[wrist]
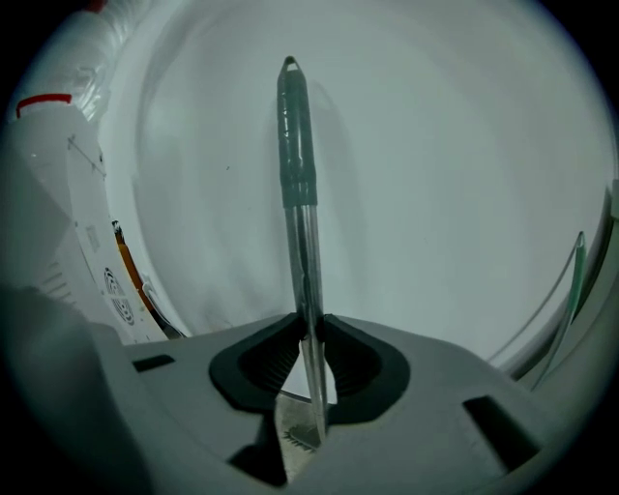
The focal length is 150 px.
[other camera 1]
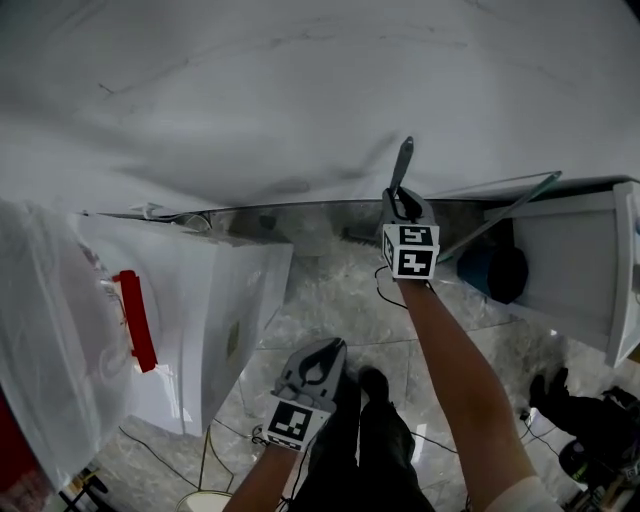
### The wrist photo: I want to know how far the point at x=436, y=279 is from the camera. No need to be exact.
115 millimeters.

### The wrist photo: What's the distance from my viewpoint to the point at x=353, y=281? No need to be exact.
140 millimeters.

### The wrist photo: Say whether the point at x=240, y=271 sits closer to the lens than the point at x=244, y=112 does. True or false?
False.

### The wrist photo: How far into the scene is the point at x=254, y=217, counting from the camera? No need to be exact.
146 millimeters.

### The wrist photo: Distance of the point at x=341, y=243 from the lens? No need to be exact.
130 millimeters.

